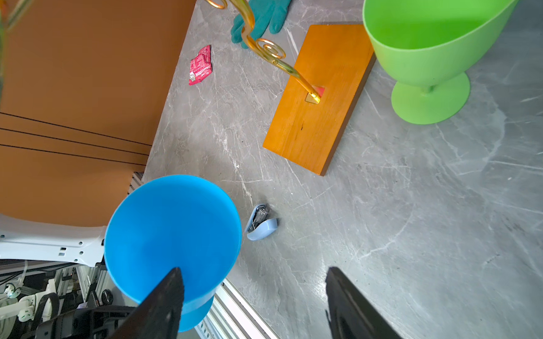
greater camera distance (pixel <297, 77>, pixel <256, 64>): pixel <256, 64>
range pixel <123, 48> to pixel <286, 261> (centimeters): 69.2
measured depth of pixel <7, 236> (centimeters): 32.1
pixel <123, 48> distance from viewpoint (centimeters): 56.2
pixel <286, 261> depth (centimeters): 35.1
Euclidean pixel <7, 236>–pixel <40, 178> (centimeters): 29.7
